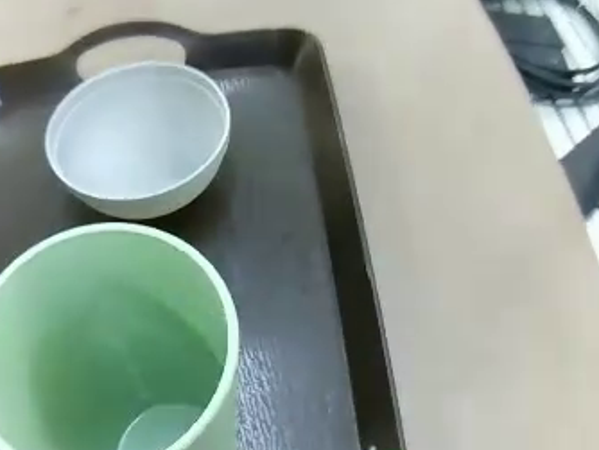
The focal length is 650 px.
### Work out how far the surface at (x=302, y=76) is from the camera's viewpoint. Report lengths in mm. A rough figure will do.
480

### Find the difference in distance from the camera, the surface at (x=289, y=38) versus the green cup at (x=103, y=370). Report lengths in mm. A rough figure will do.
212

### Which is farther out, the surface at (x=517, y=81) or the white bowl at (x=138, y=138)?
surface at (x=517, y=81)

### What's the 3D distance the white bowl at (x=138, y=138) to the green cup at (x=103, y=370) (mm)? A rough figure will do.
199

